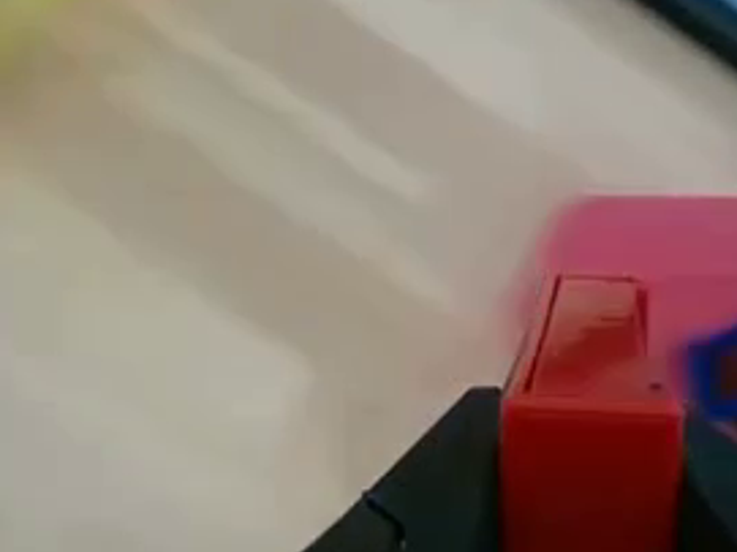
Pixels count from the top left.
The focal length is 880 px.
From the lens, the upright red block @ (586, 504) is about 7.9 cm away.
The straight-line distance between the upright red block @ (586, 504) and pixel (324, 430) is 26.6 cm.
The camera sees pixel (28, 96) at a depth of 36.2 cm.
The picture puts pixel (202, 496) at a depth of 32.7 cm.
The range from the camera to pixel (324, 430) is 34.1 cm.
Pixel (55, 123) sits 36.1 cm from the camera.
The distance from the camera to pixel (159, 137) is 36.6 cm.
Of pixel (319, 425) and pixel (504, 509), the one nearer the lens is pixel (504, 509).
